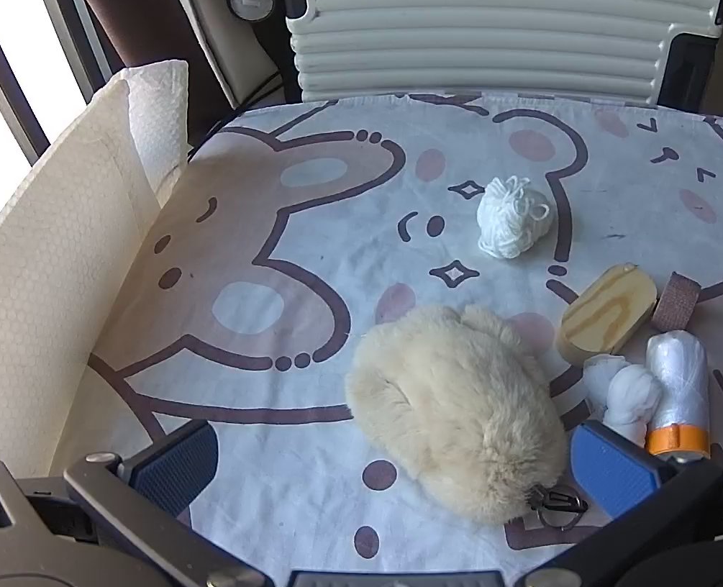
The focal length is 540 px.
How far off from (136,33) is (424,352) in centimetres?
46.0

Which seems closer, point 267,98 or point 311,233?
point 311,233

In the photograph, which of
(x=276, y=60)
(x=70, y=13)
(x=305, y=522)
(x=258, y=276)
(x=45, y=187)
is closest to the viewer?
(x=305, y=522)

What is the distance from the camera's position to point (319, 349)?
388 millimetres

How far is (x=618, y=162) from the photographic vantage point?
0.476 m

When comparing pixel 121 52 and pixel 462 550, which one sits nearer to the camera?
pixel 462 550

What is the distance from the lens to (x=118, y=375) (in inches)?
16.03

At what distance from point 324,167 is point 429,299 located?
20.0 cm

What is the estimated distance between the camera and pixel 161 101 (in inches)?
19.04

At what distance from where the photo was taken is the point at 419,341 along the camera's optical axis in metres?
0.302

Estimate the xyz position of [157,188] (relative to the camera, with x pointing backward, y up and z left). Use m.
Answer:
(-0.553, 0.115, 0.225)

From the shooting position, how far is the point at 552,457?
26.0cm

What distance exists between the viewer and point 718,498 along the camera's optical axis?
77 mm

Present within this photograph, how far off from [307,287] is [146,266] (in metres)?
0.174

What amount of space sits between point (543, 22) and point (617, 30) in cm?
8.2

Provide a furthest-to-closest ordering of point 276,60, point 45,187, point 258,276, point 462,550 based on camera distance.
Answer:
point 276,60, point 258,276, point 45,187, point 462,550

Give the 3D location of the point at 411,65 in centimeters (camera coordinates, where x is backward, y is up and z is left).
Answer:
(-54.8, 25.0, -5.3)

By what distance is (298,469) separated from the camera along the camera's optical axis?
332 mm

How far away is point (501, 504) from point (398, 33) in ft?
1.530

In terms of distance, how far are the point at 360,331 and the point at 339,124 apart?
266 millimetres

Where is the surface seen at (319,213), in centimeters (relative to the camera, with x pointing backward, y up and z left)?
(-48.0, 7.2, 3.8)

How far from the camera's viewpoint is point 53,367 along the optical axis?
0.371 metres

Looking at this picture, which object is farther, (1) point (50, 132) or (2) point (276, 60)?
(2) point (276, 60)
